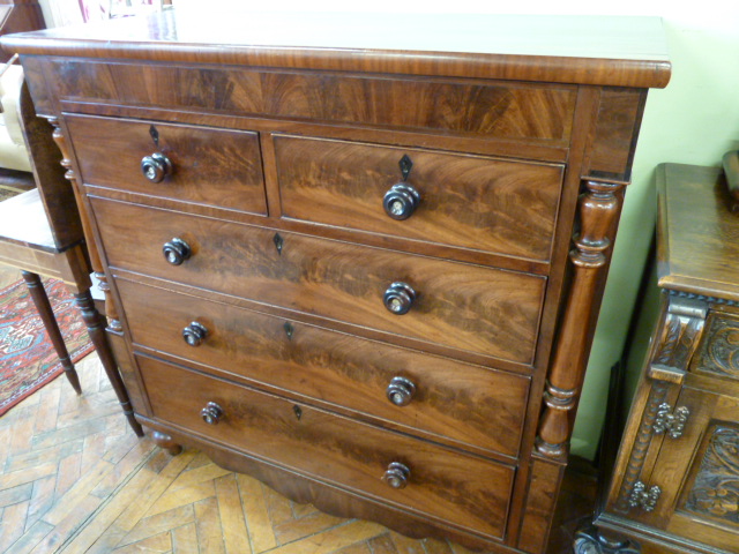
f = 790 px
Query: The length of the deep drawer seen at (334, 277) is what?
Result: Approx. 3.0 ft
Query: What's the range from the camera to the deep drawer seen at (334, 277)?
Result: Approx. 5.2 ft
